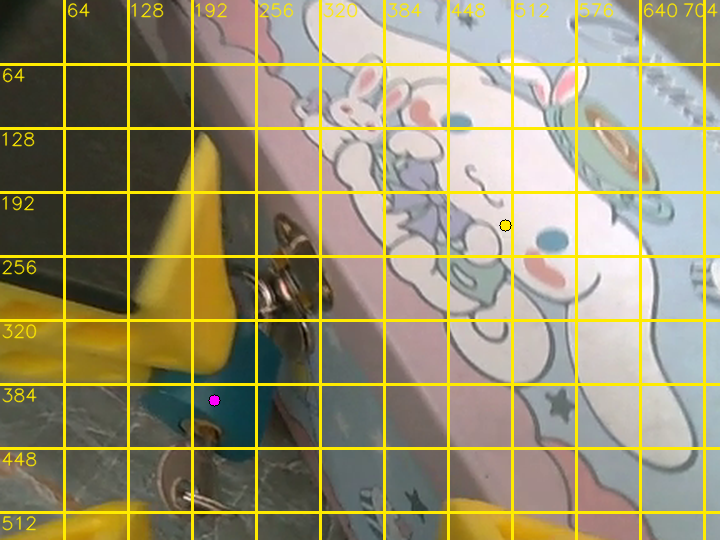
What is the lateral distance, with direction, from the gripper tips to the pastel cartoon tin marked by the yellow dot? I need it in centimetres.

right 4.3 cm

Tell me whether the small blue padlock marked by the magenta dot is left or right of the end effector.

left

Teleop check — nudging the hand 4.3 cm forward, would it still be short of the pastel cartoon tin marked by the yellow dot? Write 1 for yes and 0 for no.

1

